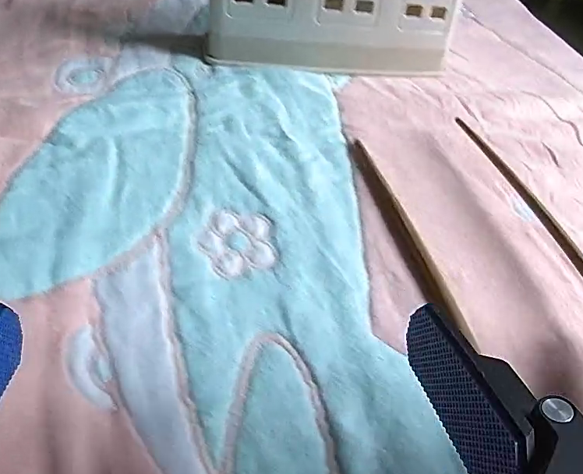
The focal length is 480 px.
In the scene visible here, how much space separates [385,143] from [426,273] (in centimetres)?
9.6

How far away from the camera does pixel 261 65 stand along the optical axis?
0.33m

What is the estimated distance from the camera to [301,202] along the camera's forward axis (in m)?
0.24

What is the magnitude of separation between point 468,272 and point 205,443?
144mm

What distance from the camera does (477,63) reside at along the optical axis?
1.264 ft

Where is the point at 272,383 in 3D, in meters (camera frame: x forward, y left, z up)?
(0.176, 0.006, -0.055)

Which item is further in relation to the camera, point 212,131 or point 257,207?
point 212,131

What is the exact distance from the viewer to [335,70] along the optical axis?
1.095ft

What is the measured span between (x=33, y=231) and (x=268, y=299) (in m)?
0.11

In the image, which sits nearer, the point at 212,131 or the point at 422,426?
the point at 422,426

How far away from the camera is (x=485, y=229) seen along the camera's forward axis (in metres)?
0.25

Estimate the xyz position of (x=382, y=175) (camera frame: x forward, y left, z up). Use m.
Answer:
(0.264, -0.051, 0.033)

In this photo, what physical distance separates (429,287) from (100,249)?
14.9cm

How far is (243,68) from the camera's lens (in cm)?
31.9

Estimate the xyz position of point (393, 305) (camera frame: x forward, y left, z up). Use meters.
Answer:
(0.207, -0.045, -0.030)

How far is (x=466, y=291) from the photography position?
217 millimetres

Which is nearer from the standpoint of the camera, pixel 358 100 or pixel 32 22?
pixel 358 100

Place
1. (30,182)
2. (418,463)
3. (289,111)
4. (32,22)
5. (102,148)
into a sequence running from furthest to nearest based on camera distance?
1. (32,22)
2. (289,111)
3. (102,148)
4. (30,182)
5. (418,463)

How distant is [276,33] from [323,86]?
0.05 m

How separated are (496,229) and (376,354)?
0.11m

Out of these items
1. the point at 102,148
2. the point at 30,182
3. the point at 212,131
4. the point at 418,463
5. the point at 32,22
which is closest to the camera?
the point at 418,463

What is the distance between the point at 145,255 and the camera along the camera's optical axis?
0.21 meters

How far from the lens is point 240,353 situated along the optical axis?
0.18 meters
